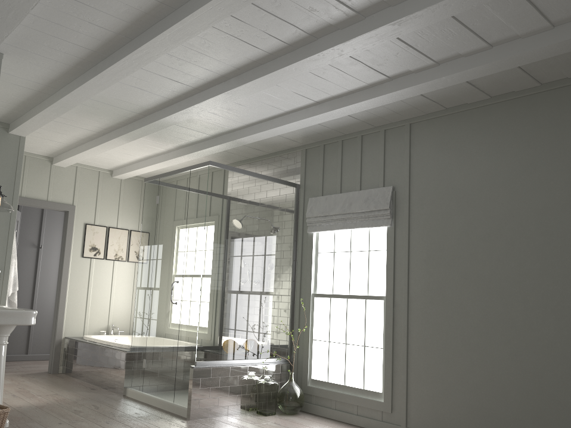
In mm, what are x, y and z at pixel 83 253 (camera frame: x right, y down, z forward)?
(-2723, 524, 6922)

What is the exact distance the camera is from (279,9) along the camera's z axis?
3154mm

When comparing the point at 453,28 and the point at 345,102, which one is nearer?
the point at 453,28

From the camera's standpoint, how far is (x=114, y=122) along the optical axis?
17.3 feet

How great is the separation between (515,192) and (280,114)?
2.08 m

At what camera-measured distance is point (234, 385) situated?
491cm

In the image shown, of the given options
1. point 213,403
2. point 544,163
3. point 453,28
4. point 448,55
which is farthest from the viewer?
point 213,403

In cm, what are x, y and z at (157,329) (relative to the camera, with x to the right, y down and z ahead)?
(-129, 117, 521)

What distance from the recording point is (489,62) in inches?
140

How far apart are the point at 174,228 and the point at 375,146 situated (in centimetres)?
213

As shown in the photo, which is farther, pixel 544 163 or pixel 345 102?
pixel 345 102

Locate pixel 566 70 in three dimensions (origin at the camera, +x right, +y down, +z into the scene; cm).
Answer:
(196, -100, 384)

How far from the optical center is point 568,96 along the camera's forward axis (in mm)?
3958

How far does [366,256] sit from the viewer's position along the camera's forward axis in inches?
199

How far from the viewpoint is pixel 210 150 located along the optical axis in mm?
5804

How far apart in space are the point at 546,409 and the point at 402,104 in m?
2.55

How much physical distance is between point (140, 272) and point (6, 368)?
8.99ft

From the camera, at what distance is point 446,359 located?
429 centimetres

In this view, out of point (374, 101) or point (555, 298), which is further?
point (374, 101)

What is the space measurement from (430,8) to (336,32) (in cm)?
65

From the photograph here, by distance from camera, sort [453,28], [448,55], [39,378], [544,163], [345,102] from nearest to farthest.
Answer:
[453,28]
[448,55]
[544,163]
[345,102]
[39,378]

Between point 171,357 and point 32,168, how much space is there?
3.32 metres

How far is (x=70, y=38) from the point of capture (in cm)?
355
